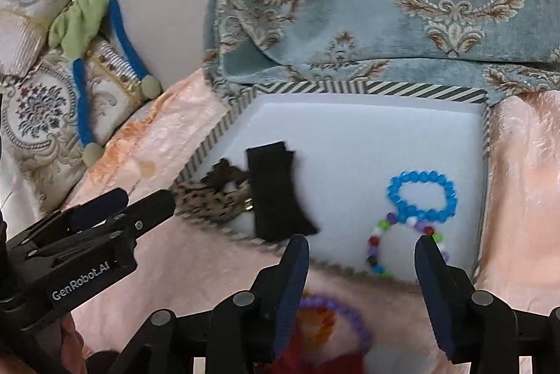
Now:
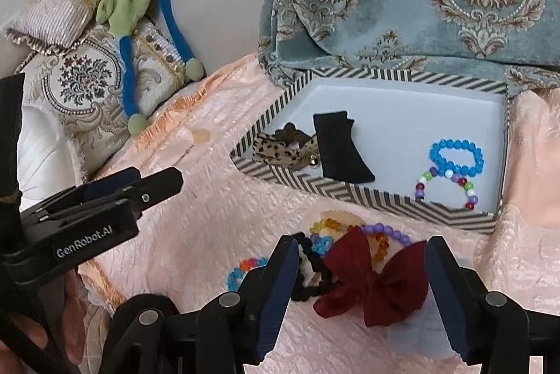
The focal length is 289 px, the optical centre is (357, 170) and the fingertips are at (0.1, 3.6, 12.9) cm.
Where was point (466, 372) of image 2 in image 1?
out of view
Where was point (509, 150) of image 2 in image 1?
[491, 183]
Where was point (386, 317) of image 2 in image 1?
out of view
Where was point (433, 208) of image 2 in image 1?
[385, 281]
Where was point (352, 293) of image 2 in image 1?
out of view
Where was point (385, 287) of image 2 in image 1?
out of view
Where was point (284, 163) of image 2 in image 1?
[214, 214]
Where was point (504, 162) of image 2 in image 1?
[483, 200]
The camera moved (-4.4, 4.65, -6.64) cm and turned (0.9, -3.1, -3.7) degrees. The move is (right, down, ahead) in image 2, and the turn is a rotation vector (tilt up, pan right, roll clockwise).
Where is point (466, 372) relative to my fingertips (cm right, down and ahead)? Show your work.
In image 1: out of view, so can't triangulate
Depth by eye ~ 15.9 cm
Right of the camera ~ 7.8 cm
Down from the camera ~ 14.5 cm
Offset = (right, down, depth) - fingertips = (7.8, 14.5, 15.9) - (0.1, 3.6, 12.9) = (7.7, 10.9, 3.0) cm
If I closed now, would that point be between the fingertips? no
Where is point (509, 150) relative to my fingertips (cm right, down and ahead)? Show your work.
In image 1: (491, 183)
Lens distortion: too large to triangulate
Depth by eye ~ 29.3 cm
Right of the camera ~ 17.2 cm
Down from the camera ~ -2.2 cm
Offset = (right, down, depth) - fingertips = (17.2, -2.2, 29.3) - (0.1, 3.6, 12.9) = (17.1, -5.8, 16.4) cm
If I closed now, would that point be between the fingertips? no
